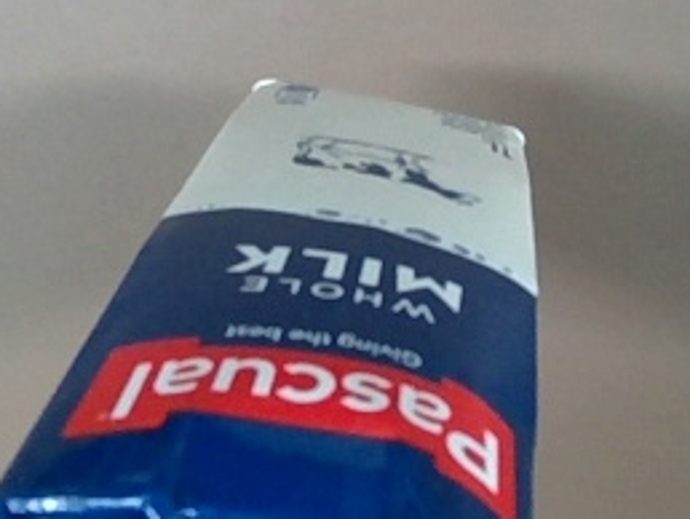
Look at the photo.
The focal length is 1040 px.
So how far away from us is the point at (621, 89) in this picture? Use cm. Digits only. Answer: 41.3
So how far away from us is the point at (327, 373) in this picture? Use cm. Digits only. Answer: 13.0
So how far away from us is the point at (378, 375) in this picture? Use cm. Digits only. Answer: 13.1
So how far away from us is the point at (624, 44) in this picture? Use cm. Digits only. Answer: 40.7
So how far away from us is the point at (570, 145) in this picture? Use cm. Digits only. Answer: 42.1
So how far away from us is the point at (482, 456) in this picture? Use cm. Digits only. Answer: 12.4
